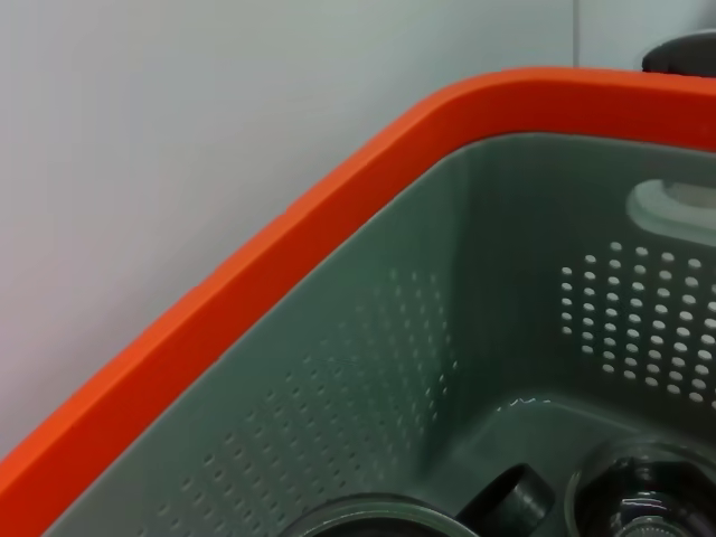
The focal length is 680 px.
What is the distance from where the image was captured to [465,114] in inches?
10.24

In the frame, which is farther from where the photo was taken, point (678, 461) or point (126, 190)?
point (678, 461)

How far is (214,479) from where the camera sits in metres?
0.238

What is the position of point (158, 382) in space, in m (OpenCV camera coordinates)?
(-0.058, 0.033, 0.206)

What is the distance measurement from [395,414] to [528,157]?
12.9cm

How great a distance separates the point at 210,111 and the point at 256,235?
0.046 metres

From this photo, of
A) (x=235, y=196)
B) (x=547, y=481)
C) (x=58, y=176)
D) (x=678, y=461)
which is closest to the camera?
(x=58, y=176)

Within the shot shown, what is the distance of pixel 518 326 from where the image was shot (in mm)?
335

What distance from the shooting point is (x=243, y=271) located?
21.7cm

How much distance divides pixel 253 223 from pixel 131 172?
0.190ft

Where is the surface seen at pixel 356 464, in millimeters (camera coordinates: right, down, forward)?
(2, 85, 304)

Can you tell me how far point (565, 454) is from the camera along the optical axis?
0.344 m

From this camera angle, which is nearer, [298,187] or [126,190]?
[126,190]

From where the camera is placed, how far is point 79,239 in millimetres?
212

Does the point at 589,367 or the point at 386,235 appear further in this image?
the point at 589,367

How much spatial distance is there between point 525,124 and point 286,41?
0.312 feet

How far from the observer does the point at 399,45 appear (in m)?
0.292

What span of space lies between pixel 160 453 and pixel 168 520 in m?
0.028

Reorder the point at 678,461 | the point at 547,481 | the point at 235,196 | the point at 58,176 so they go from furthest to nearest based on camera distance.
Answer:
the point at 547,481 → the point at 678,461 → the point at 235,196 → the point at 58,176

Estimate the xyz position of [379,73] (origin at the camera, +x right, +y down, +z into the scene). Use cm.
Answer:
(1.2, -8.5, 28.9)

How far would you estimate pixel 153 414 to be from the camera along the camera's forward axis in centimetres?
20.8

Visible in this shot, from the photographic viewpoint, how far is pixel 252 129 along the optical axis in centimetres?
24.8

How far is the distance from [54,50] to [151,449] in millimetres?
119
